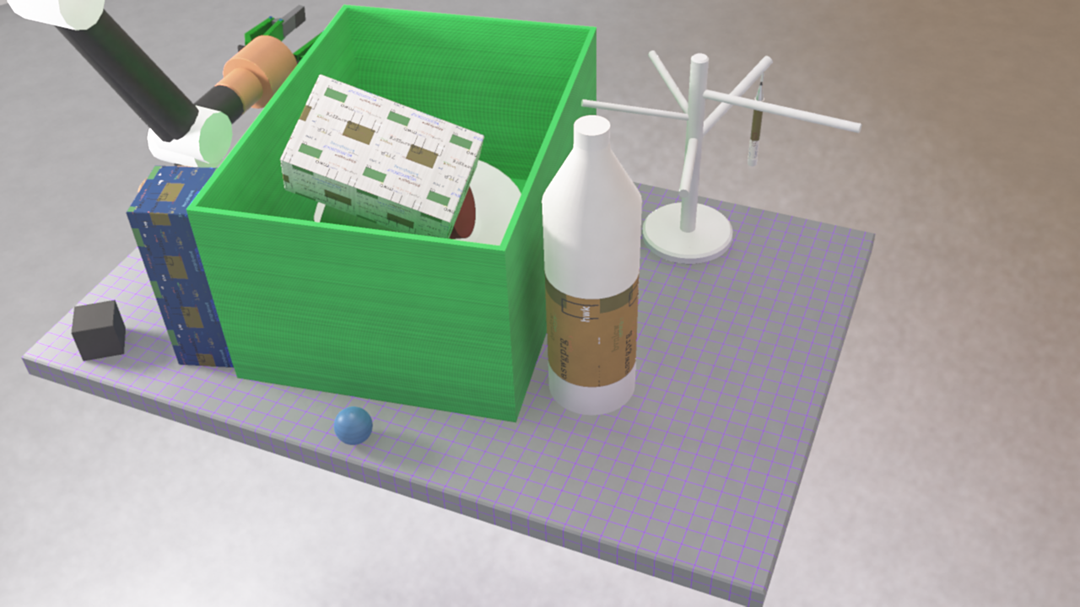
Taking depth into account, the box seen at (380,160) and the ball seen at (353,426) are 25.4 centimeters apart.
Taking depth into account, pixel (449,166) and the bottle seen at (591,275) are 16.9 centimeters apart.
Seen from the camera, the cube seen at (99,330) lies at a depth of 117.4 centimeters.
The Euclidean distance from the cube seen at (99,330) to pixel (684,174) measures 63.1 centimeters.
Of the box seen at (380,160) and pixel (645,315), the one in front from the camera's view is the box seen at (380,160).
The distance between the camera and pixel (780,121) comes out to 265.6 centimeters.
Looking through the camera, the bottle seen at (591,275) is about 99.4 centimeters away.
